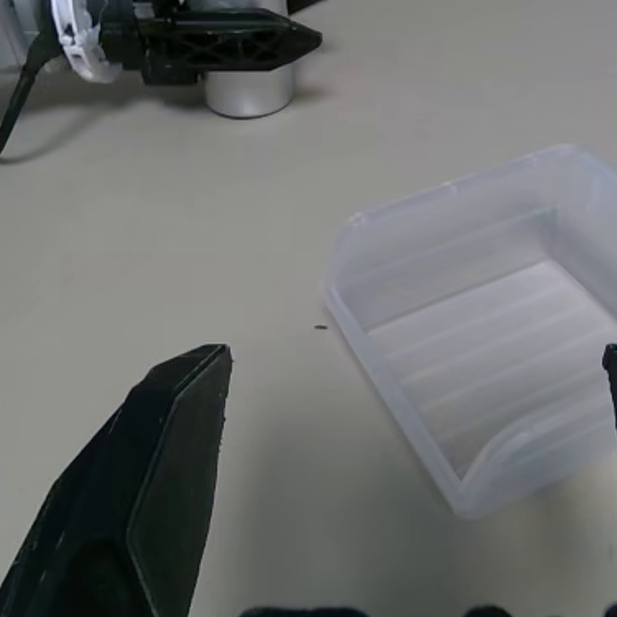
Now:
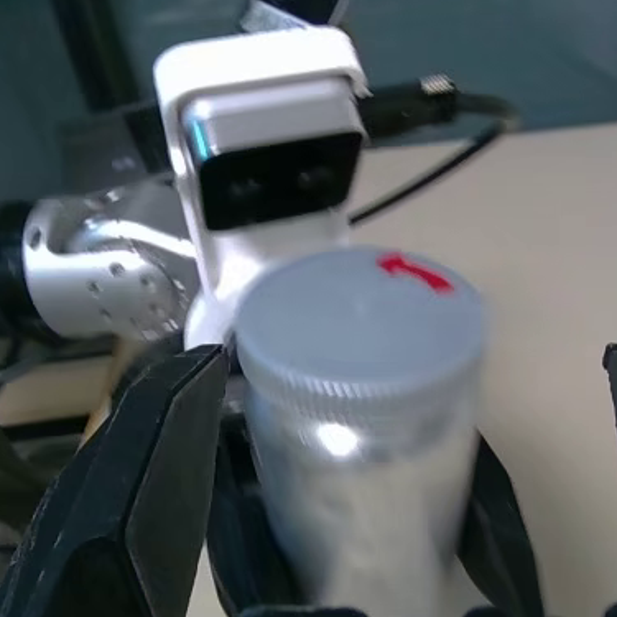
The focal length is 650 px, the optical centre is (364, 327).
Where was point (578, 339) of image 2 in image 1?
[417, 43]
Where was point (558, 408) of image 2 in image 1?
[417, 87]
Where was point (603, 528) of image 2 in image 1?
[486, 146]
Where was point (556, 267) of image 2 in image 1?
[378, 3]
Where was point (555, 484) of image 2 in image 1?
[434, 131]
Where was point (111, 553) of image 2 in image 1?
on the gripper
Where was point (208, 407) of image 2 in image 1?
on the gripper
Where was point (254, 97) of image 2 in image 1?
out of view
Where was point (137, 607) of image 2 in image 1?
on the gripper
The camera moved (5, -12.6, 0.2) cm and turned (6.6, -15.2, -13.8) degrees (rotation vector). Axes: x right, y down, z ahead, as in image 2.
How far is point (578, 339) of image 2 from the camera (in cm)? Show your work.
In image 1: (417, 43)
Lens distortion: small
Without the rotation = (417, 43) rotated by (-6.6, 15.2, 13.8) degrees = (652, 153)
Disparity in y = 153 - 339 = -186 px
Pixels from centre = 153 - 327 = -174 px
Depth = (focal length * move down - pixels from centre * move ahead) / disparity = (650 * (-12.6) - (-174) * 0.2) / (-186) = (-8190 - (-34.8)) / (-186) = -8155.2 / (-186) = 43.8 cm
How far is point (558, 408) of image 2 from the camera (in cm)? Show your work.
In image 1: (417, 87)
Lens distortion: small
Without the rotation = (417, 87) rotated by (-6.6, 15.2, 13.8) degrees = (643, 196)
Disparity in y = 196 - 408 = -212 px
Pixels from centre = 196 - 327 = -131 px
Depth = (focal length * move down - pixels from centre * move ahead) / disparity = (650 * (-12.6) - (-131) * 0.2) / (-212) = (-8190 - (-26.2)) / (-212) = -8163.8 / (-212) = 38.5 cm
